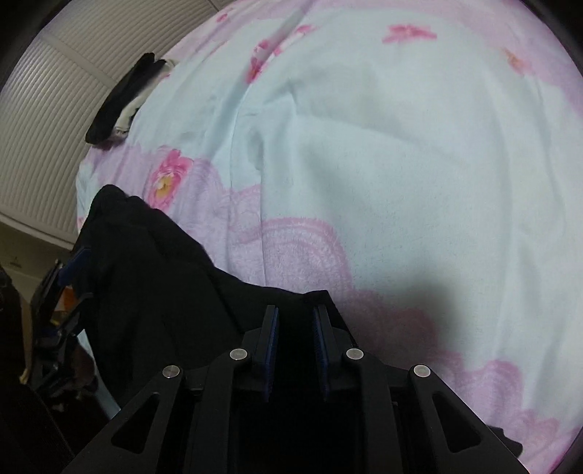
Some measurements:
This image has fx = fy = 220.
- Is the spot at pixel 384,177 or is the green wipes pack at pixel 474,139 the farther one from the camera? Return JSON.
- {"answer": null}
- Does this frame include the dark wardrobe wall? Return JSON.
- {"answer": false}
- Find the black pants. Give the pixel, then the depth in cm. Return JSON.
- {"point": [164, 276], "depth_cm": 13.6}
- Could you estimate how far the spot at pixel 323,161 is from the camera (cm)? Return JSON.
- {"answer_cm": 12.6}
